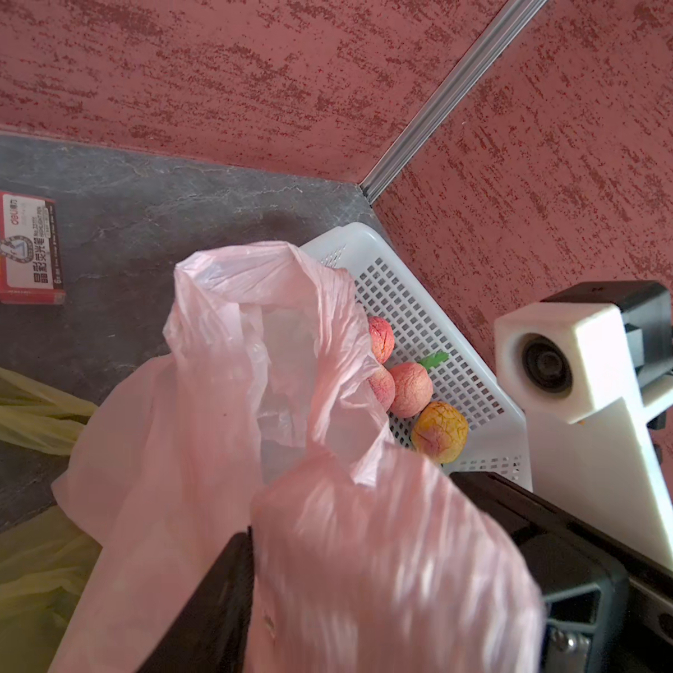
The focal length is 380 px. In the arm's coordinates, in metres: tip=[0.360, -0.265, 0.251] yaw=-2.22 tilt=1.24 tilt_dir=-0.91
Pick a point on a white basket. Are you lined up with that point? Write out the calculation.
White basket: pixel (394, 298)
Going straight down, the gripper lands at: (117, 618)
Error right in the image ≈ 0.207 m
Error up in the image ≈ 0.321 m
Image right, in the arm's axes = (cos(yaw), sin(yaw)) = (cos(-2.22), sin(-2.22)) = (-0.605, -0.797)
Image up, in the arm's axes = (-sin(yaw), cos(yaw)) = (0.797, -0.605)
Move = error right × image right + error up × image up = 0.207 × (-0.605, -0.797) + 0.321 × (0.797, -0.605) = (0.131, -0.359) m
New position = tip + move = (0.360, -0.265) + (0.131, -0.359) = (0.491, -0.624) m
Length of the move = √(0.131² + (-0.359)²) = 0.382 m
Lined up (within 0.02 m)? 0.382 ≥ 0.02, so no
